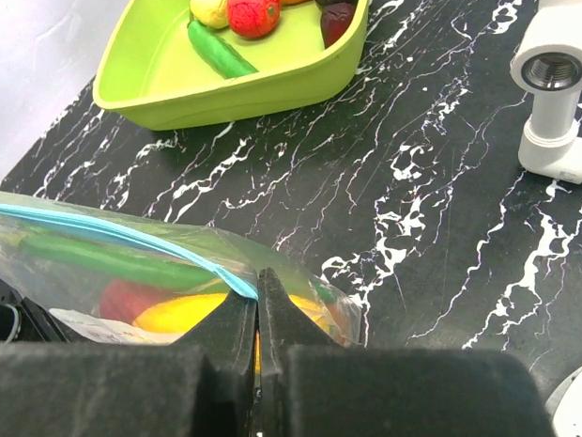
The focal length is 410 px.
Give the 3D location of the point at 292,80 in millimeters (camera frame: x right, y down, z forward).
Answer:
(1, -139, 411)

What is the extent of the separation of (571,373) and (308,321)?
27.0cm

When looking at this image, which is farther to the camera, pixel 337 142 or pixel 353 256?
pixel 337 142

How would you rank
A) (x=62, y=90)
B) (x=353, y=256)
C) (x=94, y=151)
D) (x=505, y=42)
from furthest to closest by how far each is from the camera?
(x=62, y=90)
(x=94, y=151)
(x=505, y=42)
(x=353, y=256)

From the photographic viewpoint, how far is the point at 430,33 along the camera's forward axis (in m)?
0.46

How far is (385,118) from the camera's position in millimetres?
428

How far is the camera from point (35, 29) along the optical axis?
625 millimetres

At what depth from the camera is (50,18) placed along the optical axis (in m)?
0.63

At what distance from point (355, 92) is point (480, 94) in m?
0.12

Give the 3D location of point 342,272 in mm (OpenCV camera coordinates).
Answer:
(45, 48, 367)

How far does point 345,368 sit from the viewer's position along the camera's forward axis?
3.3 centimetres

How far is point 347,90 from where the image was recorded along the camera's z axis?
464 millimetres

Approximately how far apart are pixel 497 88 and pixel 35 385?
44.9 cm

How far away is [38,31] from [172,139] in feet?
1.09

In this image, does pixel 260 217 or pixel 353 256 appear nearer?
pixel 353 256

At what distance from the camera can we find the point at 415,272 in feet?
1.13

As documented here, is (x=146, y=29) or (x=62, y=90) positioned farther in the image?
(x=62, y=90)

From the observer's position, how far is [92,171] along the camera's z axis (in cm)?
56.3

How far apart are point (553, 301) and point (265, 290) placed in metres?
0.27

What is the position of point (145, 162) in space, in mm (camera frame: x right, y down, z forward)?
(-193, -75, 531)

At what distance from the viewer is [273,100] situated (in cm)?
44.7

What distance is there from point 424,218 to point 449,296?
0.236 ft

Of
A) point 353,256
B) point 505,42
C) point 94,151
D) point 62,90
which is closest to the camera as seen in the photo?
point 353,256
